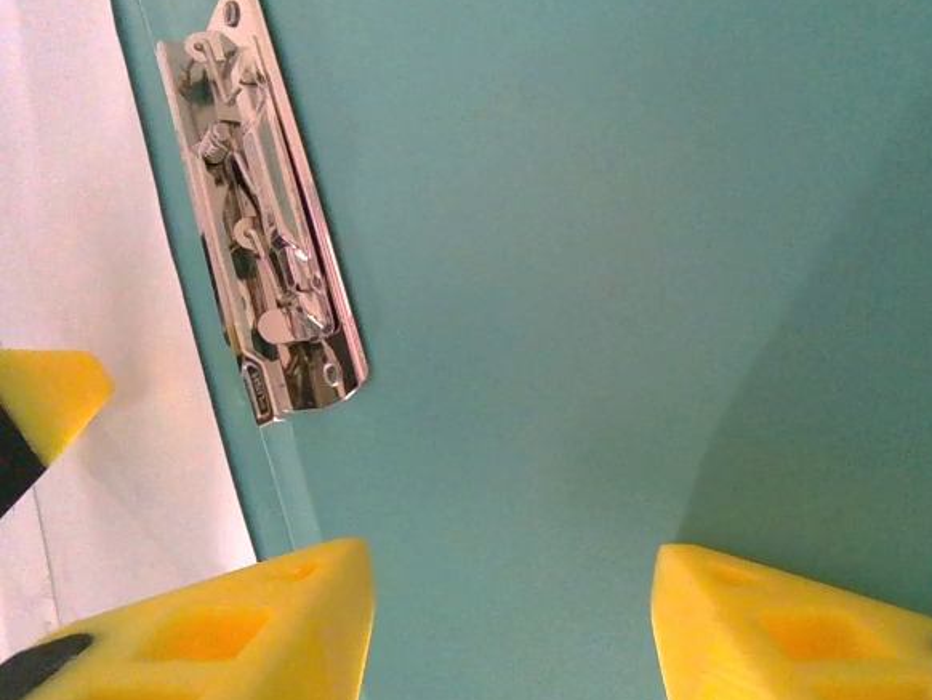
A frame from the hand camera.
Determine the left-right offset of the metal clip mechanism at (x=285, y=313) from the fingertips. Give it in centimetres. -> Left by 5.0 centimetres
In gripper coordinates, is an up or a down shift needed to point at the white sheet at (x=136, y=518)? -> Down
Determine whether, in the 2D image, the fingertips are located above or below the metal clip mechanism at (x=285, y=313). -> Below
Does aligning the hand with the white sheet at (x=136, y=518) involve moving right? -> No
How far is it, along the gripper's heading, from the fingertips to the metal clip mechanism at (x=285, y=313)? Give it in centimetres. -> 5.6 centimetres
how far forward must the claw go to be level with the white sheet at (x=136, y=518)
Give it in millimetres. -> 102 millimetres
